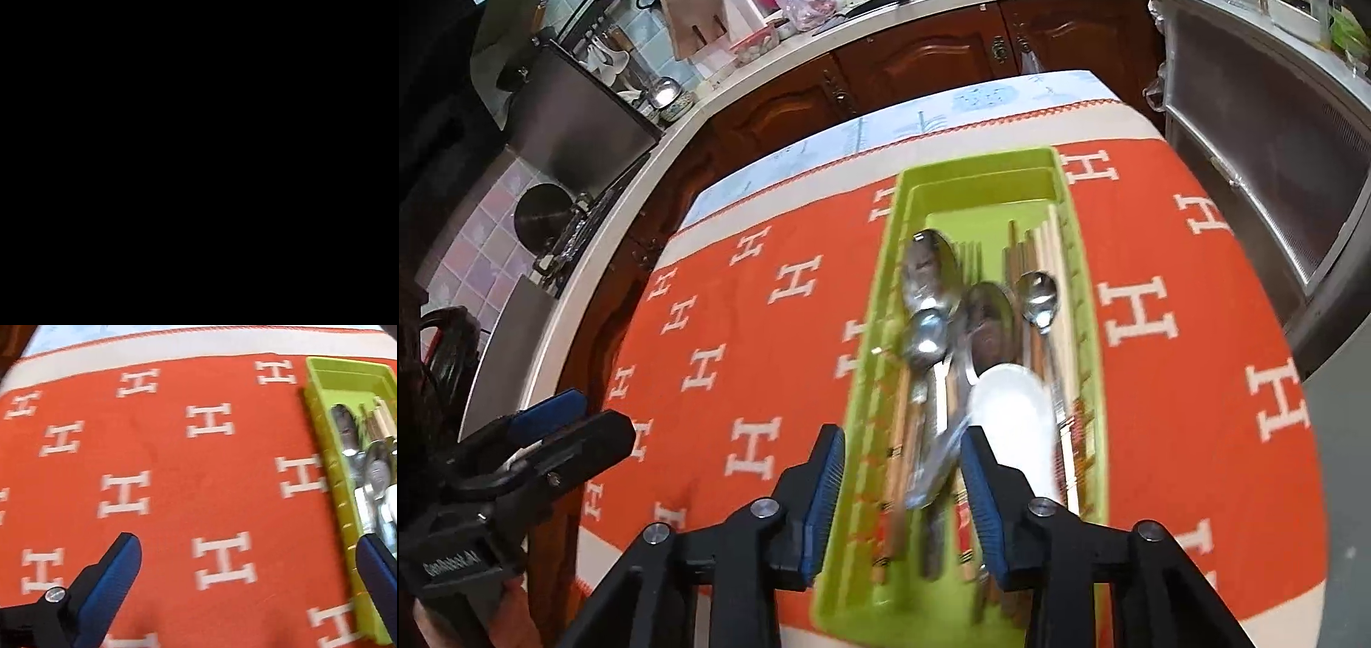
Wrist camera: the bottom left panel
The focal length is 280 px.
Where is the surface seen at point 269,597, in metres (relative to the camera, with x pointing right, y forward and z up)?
(0.056, 0.223, -0.095)

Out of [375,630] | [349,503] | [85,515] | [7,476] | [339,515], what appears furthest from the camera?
[7,476]

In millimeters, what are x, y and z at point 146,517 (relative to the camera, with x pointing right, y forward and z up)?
(-49, 261, -29)

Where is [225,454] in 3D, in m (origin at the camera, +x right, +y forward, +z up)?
(0.027, 0.286, 0.033)

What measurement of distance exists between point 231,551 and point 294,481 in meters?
0.094

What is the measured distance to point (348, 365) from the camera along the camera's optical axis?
0.945 feet

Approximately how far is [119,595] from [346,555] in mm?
206

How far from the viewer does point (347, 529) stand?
0.730 ft

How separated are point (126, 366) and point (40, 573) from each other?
276 millimetres

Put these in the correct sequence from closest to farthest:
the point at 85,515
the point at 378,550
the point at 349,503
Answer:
the point at 378,550
the point at 349,503
the point at 85,515

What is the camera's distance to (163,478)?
10.92 inches

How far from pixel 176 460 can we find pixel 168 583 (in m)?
0.120

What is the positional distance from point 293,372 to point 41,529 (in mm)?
354

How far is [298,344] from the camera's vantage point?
1.186ft

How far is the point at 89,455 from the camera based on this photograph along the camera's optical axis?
294 millimetres

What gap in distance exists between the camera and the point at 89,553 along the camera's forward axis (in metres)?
0.248

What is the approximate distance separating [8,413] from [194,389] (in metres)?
0.273

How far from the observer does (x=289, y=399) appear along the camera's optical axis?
0.316 meters

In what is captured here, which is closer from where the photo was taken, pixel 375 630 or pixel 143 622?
pixel 375 630

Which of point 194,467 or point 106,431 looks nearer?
point 194,467

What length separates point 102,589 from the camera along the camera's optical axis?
9.0cm

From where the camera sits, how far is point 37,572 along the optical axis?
0.787 feet

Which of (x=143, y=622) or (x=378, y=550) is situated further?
(x=143, y=622)
